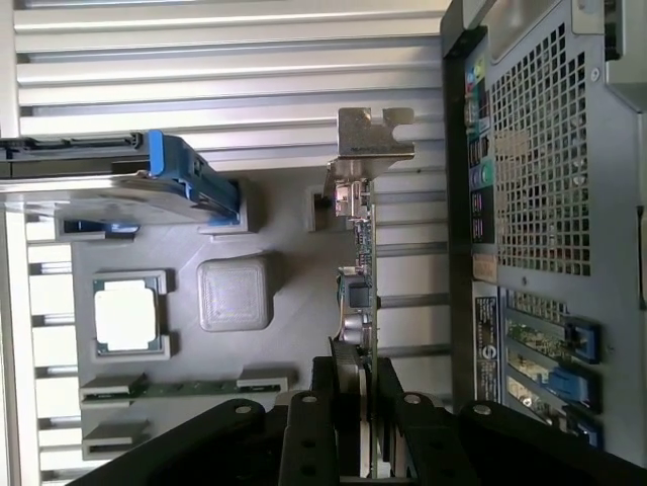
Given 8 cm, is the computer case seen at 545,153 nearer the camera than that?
No.
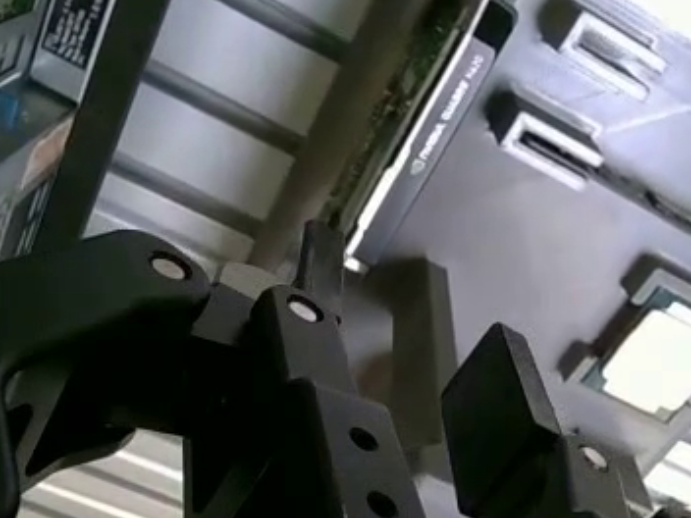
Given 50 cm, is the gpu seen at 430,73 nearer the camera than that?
Yes.
